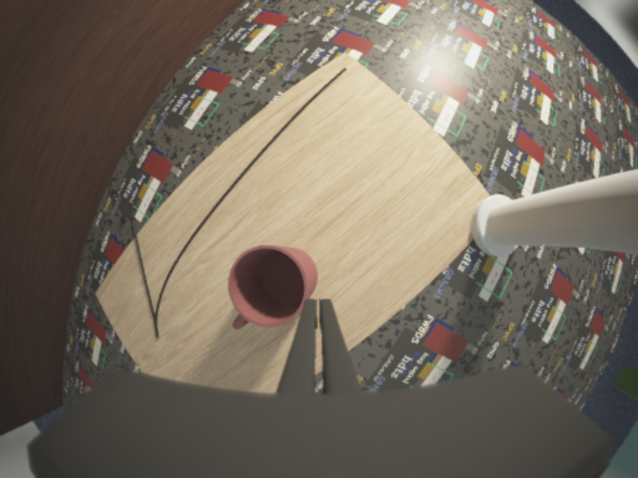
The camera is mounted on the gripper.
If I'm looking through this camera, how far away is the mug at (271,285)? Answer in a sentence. The mug at (271,285) has a depth from the camera of 344 mm.
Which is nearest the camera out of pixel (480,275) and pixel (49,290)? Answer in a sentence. Comparing pixel (480,275) and pixel (49,290), the smaller distance from the camera belongs to pixel (480,275).
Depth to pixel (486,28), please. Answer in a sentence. The camera is separated from pixel (486,28) by 339 mm.
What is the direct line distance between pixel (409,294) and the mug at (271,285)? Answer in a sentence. The straight-line distance between pixel (409,294) and the mug at (271,285) is 190 mm.
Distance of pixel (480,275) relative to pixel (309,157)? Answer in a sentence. In the real scene, pixel (309,157) and pixel (480,275) are separated by 303 mm, point to point.
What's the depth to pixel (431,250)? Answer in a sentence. Pixel (431,250) lies at roughly 332 mm from the camera.
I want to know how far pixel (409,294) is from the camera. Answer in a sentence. The estimated depth of pixel (409,294) from the camera is 332 mm.
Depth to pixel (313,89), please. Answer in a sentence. The z-distance from the camera to pixel (313,89) is 358 mm.
